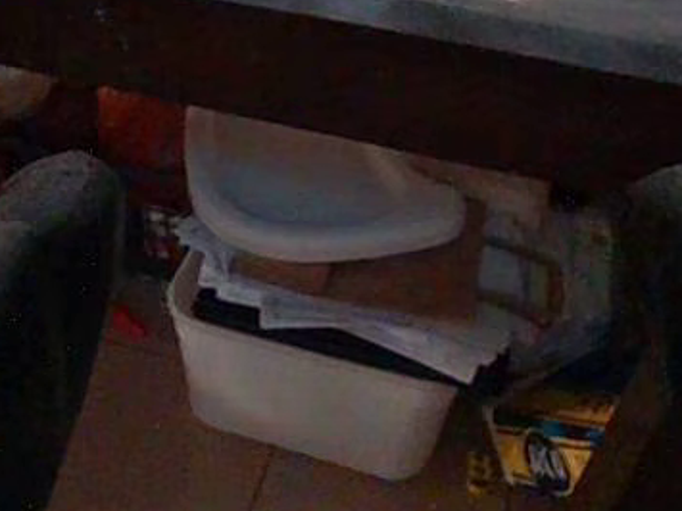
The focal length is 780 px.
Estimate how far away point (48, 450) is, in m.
0.080
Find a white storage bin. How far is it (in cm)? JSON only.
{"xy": [358, 417], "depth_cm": 79.8}
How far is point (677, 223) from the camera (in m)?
0.088
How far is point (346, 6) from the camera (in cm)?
29.4
